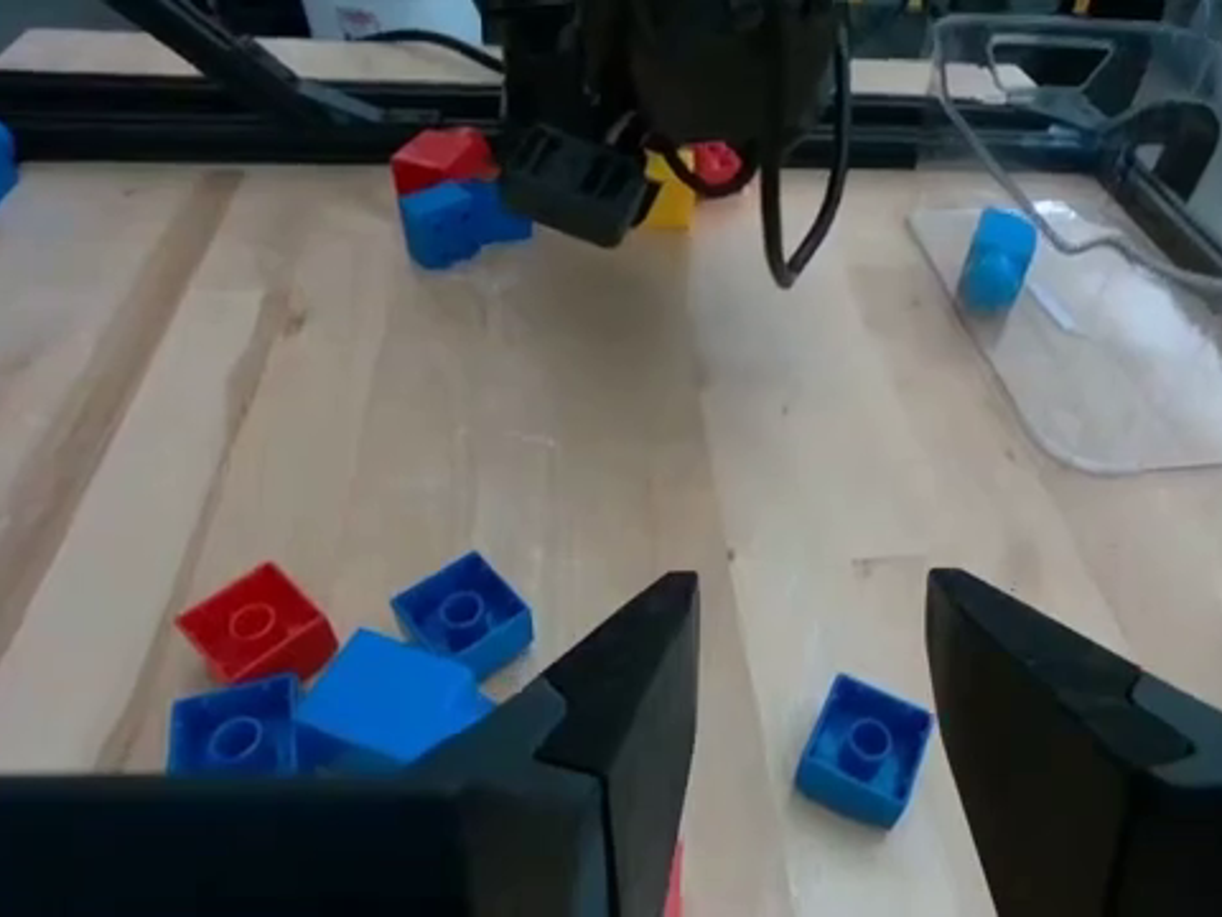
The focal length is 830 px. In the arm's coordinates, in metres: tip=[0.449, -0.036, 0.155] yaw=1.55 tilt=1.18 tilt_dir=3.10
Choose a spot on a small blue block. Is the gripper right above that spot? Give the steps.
Small blue block: pixel (230, 724)
Spot straight below the gripper: below the image
Offset right in the image ≈ -0.142 m
Offset up in the image ≈ 0.048 m
Image right, in the arm's axes = (cos(yaw), sin(yaw)) = (cos(1.55), sin(1.55)) = (0.021, 1.000)
Image up, in the arm's axes = (-sin(yaw), cos(yaw)) = (-1.000, 0.021)
Move = offset right × image right + offset up × image up = -0.142 × (0.021, 1.000) + 0.048 × (-1.000, 0.021) = (-0.051, -0.141) m
Goal = tip + move = (0.449, -0.036) + (-0.051, -0.141) = (0.398, -0.177) m
Distance to move = √((-0.051)² + (-0.141)²) = 0.150 m
Lined up (within 0.02 m)? 0.150 ≥ 0.02, so no
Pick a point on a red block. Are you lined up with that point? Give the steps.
Red block: pixel (258, 632)
Spot straight below the gripper: below the image
Offset right in the image ≈ -0.150 m
Offset up in the image ≈ 0.082 m
Image right, in the arm's axes = (cos(yaw), sin(yaw)) = (cos(1.55), sin(1.55)) = (0.021, 1.000)
Image up, in the arm's axes = (-sin(yaw), cos(yaw)) = (-1.000, 0.021)
Move = offset right × image right + offset up × image up = -0.150 × (0.021, 1.000) + 0.082 × (-1.000, 0.021) = (-0.085, -0.148) m
Goal = tip + move = (0.449, -0.036) + (-0.085, -0.148) = (0.364, -0.184) m
Distance to move = √((-0.085)² + (-0.148)²) = 0.171 m
Lined up (within 0.02 m)? 0.171 ≥ 0.02, so no
